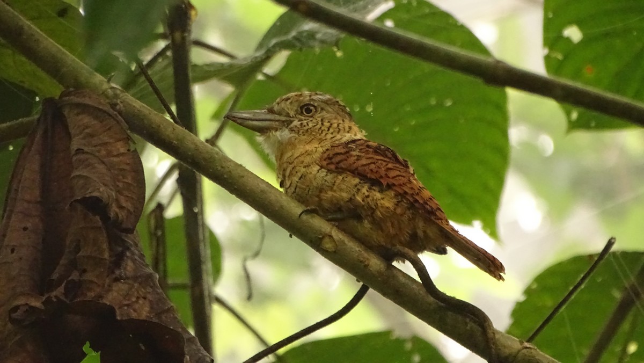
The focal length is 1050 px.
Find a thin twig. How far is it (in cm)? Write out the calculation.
Position in the image: (573, 289)
Opposite edges: (528, 341), (614, 237)
Size in pixels = √((614 - 528)² + (341 - 237)²) = 135 px
True size ≈ 7.8 cm
Distance from the camera = focal length · true size / size in pixels = 1050 · 7.8 / 135 = 60.7 cm
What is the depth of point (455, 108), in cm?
80.2
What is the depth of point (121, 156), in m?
0.53
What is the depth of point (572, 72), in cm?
79.0
